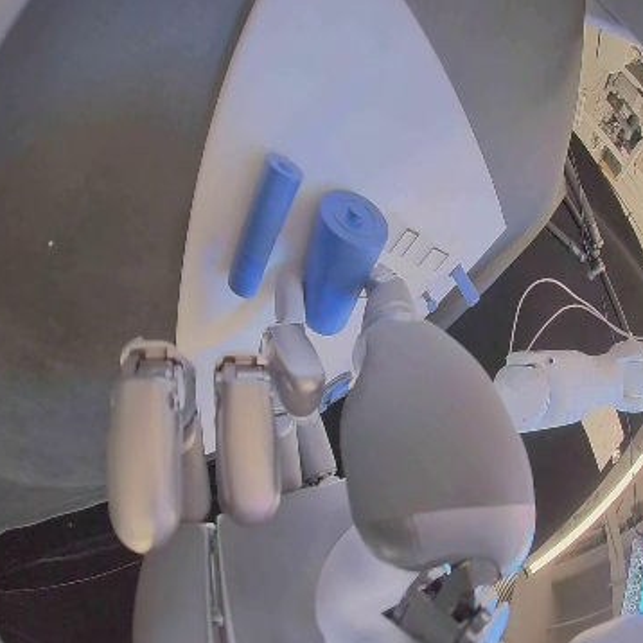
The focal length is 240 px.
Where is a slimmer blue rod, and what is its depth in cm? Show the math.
Pixel: (264, 225)
Opposite edges: (241, 297), (287, 159)
Apparent size = sqrt((287 - 241)^2 + (297 - 159)^2) = 145 px
Physical size ≈ 5.0 cm
Depth = focal length * physical size / apparent size = 240 * 5.0 / 145 = 8.3 cm
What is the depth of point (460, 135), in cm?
11.4
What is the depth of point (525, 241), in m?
0.49
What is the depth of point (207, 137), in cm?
6.1
